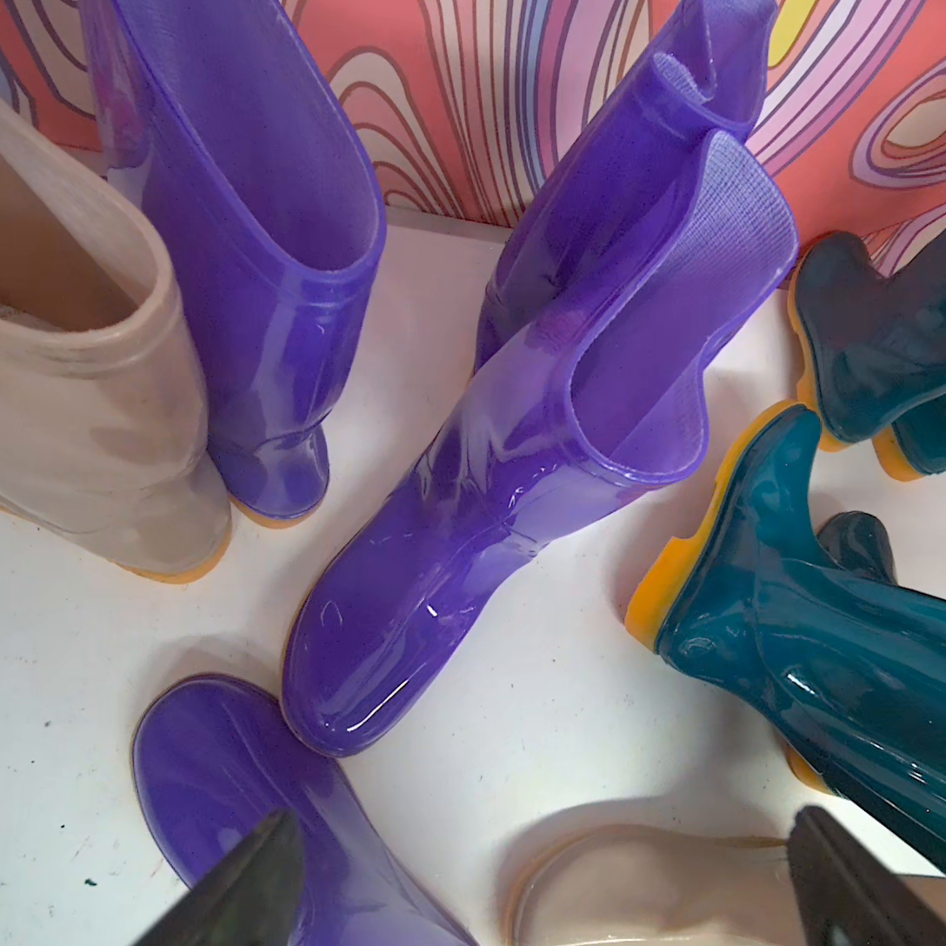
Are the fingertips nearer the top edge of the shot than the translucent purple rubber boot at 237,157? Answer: no
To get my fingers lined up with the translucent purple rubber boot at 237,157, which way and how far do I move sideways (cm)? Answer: left: 8.2 cm
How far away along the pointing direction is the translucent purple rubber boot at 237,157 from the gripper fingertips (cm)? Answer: 11.8 cm
